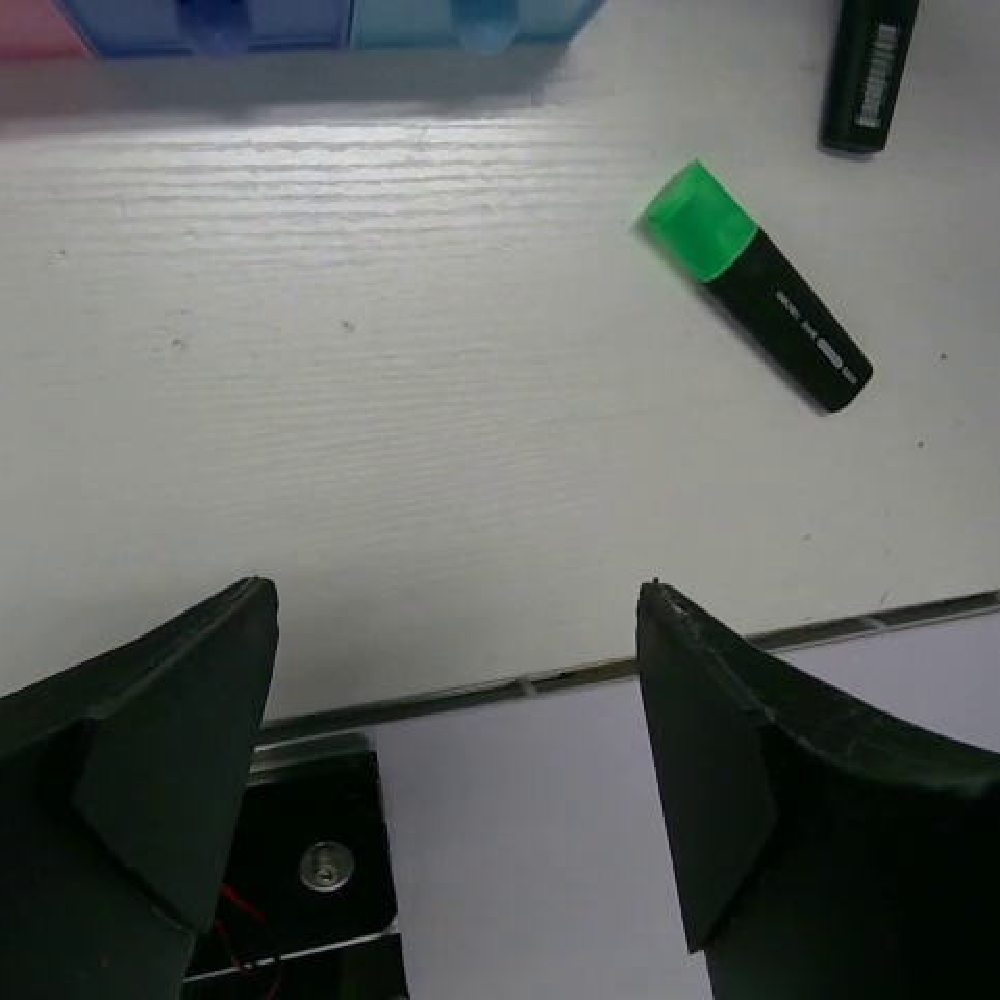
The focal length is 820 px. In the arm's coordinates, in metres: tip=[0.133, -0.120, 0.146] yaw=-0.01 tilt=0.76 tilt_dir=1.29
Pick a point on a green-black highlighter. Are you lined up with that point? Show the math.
Green-black highlighter: pixel (698, 223)
Where the gripper would land, going straight down: (370, 493)
Offset right in the picture: about 0.109 m
Offset up in the picture: about 0.090 m
Picture right, in the arm's axes = (cos(yaw), sin(yaw)) = (cos(-0.01), sin(-0.01)) = (1.000, -0.010)
Picture up, in the arm's axes = (-sin(yaw), cos(yaw)) = (0.010, 1.000)
Move = offset right * picture right + offset up * picture up = 0.109 * (1.000, -0.010) + 0.090 * (0.010, 1.000) = (0.110, 0.089) m
New position = tip + move = (0.133, -0.120) + (0.110, 0.089) = (0.243, -0.031) m
Distance to move = sqrt(0.110^2 + 0.089^2) = 0.141 m
Lined up (within 0.02 m)? 0.141 >= 0.02, so no
